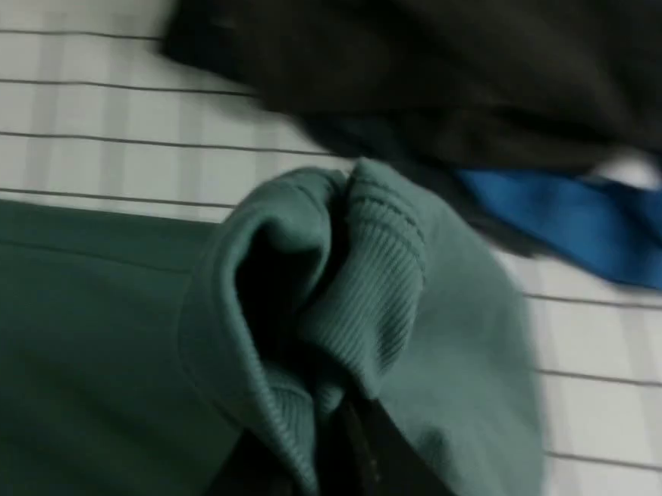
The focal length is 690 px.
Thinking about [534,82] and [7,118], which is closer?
[534,82]

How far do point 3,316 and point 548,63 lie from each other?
309 mm

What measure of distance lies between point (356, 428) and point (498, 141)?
0.29m

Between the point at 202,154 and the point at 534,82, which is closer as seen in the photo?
the point at 534,82

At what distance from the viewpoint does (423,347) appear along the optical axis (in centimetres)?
19.0

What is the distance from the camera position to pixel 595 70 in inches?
13.06

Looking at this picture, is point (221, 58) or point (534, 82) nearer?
point (534, 82)

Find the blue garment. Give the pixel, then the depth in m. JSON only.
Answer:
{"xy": [629, 225], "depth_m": 0.380}

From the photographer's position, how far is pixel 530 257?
0.39m

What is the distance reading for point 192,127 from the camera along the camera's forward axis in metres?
0.43

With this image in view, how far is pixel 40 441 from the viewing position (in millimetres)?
338

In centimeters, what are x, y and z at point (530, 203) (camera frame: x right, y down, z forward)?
(10.9, -2.5, 38.6)

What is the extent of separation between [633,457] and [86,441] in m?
0.27

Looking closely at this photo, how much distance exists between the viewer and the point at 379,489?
82 millimetres

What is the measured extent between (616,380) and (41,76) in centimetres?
38.9

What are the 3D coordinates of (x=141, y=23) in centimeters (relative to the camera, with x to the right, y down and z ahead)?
(-12.7, -15.0, 45.9)

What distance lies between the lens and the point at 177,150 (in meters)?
0.42

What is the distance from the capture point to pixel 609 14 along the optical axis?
13.22 inches
